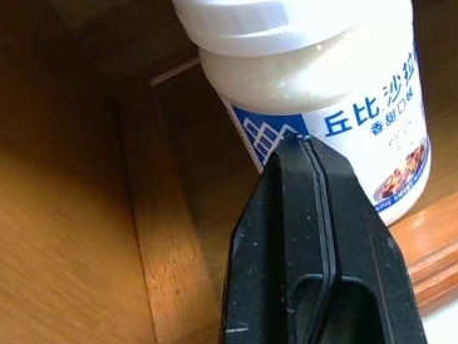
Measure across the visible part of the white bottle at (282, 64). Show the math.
Actual size ≈ 5.2 cm
Edge pixels: (208, 79), (413, 40)
Apparent size = sqrt((413 - 208)^2 + (79 - 40)^2) = 209 px
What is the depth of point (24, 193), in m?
0.131
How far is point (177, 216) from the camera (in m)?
0.177
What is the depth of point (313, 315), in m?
0.071
